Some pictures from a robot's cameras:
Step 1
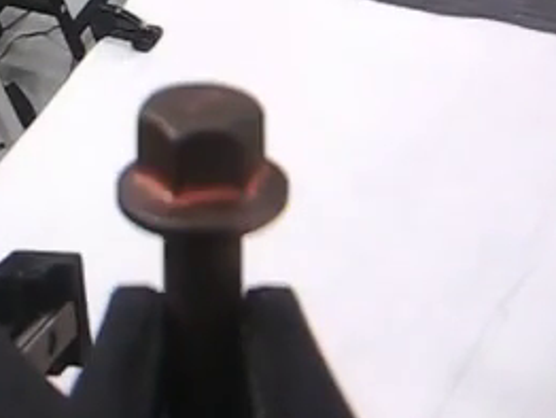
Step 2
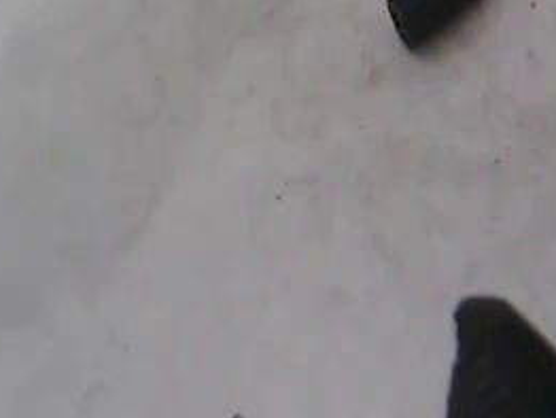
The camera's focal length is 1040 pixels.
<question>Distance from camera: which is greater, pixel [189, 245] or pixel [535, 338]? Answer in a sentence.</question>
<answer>My answer is pixel [189, 245].</answer>
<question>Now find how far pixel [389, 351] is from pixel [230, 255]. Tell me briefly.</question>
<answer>~5.5 cm</answer>
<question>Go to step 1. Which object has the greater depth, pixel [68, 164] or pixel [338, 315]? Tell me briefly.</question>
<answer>Pixel [68, 164].</answer>
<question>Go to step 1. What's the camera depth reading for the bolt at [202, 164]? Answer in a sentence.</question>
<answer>The camera is 10.8 cm from the bolt at [202, 164].</answer>
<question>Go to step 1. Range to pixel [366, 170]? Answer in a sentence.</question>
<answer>It's about 53.8 cm away.</answer>
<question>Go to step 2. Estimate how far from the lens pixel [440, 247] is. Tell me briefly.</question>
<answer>About 31.9 cm from the camera.</answer>
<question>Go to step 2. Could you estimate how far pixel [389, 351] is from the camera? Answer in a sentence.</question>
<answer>It's 31.8 cm away.</answer>
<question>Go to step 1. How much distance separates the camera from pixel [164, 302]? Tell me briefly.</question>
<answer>Roughly 11.9 cm.</answer>
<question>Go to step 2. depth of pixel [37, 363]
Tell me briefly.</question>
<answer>Approximately 35.1 cm.</answer>
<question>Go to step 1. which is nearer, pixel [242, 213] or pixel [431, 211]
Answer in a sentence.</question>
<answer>Pixel [242, 213] is nearer the lens.</answer>
